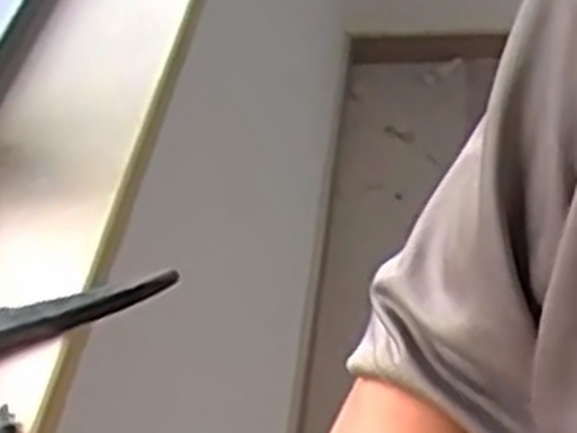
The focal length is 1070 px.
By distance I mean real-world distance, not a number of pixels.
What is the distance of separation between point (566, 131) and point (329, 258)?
6.085 ft

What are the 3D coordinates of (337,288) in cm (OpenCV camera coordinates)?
(10.1, 14.9, 220.5)

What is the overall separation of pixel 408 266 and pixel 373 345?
0.120 feet

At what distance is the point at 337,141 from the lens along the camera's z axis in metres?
2.241

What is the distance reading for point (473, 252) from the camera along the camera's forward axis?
0.351 m

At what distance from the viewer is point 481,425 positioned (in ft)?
1.245

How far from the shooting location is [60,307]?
64.5cm

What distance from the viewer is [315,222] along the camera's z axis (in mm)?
2084

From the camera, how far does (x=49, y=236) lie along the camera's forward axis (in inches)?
29.59

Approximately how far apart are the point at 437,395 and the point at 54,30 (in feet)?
2.150

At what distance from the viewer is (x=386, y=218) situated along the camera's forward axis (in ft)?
7.567

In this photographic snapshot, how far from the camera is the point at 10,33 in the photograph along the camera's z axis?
0.891 metres

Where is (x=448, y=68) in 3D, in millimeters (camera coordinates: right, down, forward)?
(385, -352, 2631)

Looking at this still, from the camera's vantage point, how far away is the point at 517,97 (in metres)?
0.331

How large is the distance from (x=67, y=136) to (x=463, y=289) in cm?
56.1

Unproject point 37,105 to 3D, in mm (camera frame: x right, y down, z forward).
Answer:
(-199, -87, 870)

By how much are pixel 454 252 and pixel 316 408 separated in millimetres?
1610
